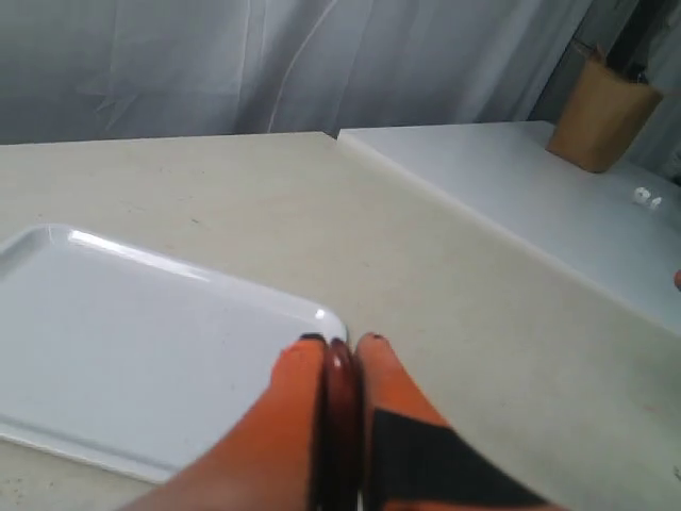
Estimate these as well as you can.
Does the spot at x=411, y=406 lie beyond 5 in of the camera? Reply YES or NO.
NO
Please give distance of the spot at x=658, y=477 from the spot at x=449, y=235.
~36.6 cm
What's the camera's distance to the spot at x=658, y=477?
I'd estimate 42.6 cm.
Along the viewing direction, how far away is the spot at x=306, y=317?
I'd say 43.4 cm.
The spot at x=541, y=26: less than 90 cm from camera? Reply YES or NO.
NO
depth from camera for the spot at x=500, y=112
Estimated at 176.1 cm.
